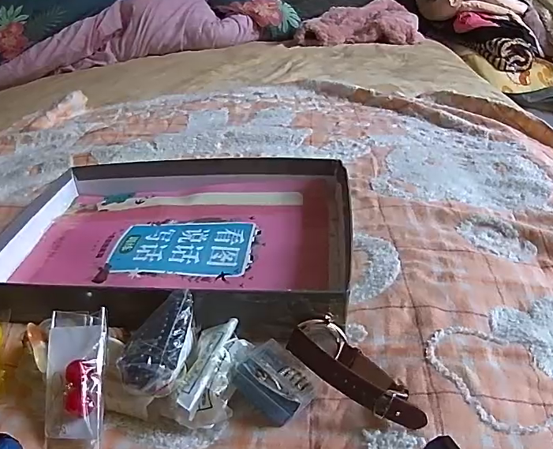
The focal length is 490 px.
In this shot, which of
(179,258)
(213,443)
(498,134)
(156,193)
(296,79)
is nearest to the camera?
(213,443)

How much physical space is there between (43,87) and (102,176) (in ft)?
3.358

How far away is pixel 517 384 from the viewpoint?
0.267 m

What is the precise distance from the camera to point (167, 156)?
63.3 centimetres

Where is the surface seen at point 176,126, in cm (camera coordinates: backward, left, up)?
(-75.5, 15.6, 15.9)

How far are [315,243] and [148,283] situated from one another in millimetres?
146

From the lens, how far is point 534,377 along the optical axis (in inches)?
10.69

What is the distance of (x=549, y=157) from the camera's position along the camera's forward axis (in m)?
0.605

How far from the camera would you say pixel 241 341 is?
0.286 meters

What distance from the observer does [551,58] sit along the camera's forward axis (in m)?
1.496

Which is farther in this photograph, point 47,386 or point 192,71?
point 192,71

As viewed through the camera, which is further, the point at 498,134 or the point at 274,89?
the point at 274,89

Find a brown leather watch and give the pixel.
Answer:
[358,372]

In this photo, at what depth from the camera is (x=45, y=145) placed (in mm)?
714

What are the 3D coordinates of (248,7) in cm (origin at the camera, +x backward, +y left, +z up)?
(-158.8, 7.8, 76.8)

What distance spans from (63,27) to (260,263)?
1.499m

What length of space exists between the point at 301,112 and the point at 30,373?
617mm

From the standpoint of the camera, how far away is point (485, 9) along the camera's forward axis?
1.494m
